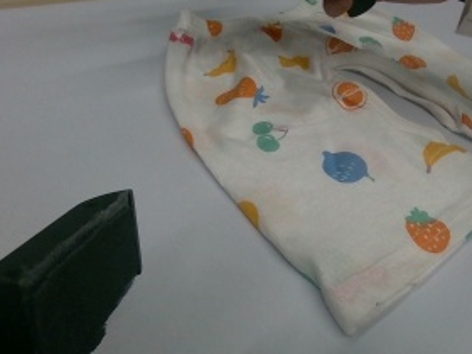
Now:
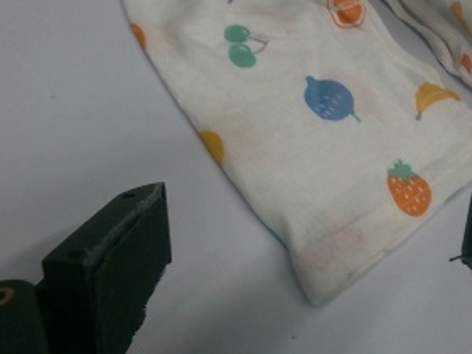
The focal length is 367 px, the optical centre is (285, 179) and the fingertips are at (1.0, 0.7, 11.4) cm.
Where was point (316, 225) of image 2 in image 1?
[343, 266]
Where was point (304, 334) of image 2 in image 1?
out of view
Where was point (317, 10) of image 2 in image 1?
[326, 101]
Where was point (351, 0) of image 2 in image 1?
[352, 89]
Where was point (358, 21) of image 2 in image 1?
[361, 103]
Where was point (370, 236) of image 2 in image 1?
[393, 273]
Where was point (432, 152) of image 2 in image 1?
[446, 198]
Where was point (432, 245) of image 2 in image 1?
[459, 278]
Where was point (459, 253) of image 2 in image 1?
out of view
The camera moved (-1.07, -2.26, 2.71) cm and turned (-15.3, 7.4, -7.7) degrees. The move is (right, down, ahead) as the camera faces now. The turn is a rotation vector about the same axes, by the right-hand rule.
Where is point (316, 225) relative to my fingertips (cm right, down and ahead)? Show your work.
Same point in image 1: (343, 266)
Lens distortion: small
With the camera's turn undone = (343, 266) rotated by (15.3, -7.4, 7.7) degrees = (289, 170)
Shift in y = 170 - 225 = -55 px
Pixels from centre = 170 - 179 = -9 px
Depth = (focal length * move down - pixels from centre * move ahead) / shift = (367 * (-2.26) - (-9) * 2.71) / (-55) = (-829.42 - (-24.39)) / (-55) = -805.03 / (-55) = 14.6 cm
Right of the camera = (x - centre x) * depth / focal length = (316 - 285) * 14.6 / 367 = 1.2 cm
Down from the camera = (y - centre y) * depth / focal length = (225 - 179) * 14.6 / 367 = 1.8 cm
Offset = (right, down, depth) - fingertips = (1.2, 1.8, 14.6) - (1.0, 0.7, 11.4) = (0.2, 1.1, 3.2) cm
Would the fingertips close on that exact spot? no
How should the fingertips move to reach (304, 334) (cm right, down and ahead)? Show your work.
Same point in image 1: out of view, so can't triangulate
Depth ≈ 12.7 cm
Right of the camera = (x - centre x) * depth / focal length = (304 - 285) * 12.7 / 367 = 0.7 cm
Down from the camera = (y - centre y) * depth / focal length = (334 - 179) * 12.7 / 367 = 5.4 cm
Offset = (right, down, depth) - fingertips = (0.7, 5.4, 12.7) - (1.0, 0.7, 11.4) = (-0.3, 4.7, 1.3) cm
Would the fingertips close on that exact spot? no
